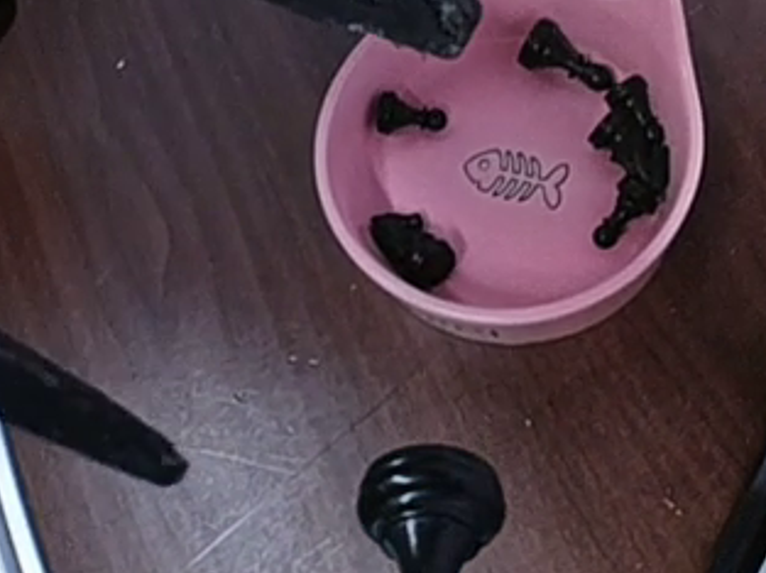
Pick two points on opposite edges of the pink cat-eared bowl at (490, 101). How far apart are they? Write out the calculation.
Physical size ~ 12.6 cm
Opposite edges: (326, 99), (697, 190)
Size in pixels = sqrt((697 - 326)**2 + (190 - 99)**2) = 382 px
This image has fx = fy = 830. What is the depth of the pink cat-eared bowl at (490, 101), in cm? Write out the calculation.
Distance = focal length * physical size / size in pixels = 830 * 12.6 / 382 = 27.4 cm
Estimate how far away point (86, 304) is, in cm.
31.8
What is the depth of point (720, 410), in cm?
25.6
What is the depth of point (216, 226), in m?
0.318
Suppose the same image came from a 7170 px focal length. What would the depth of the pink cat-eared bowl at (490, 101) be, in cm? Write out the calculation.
Distance = focal length * physical size / size in pixels = 7170 * 12.6 / 382 = 236.5 cm
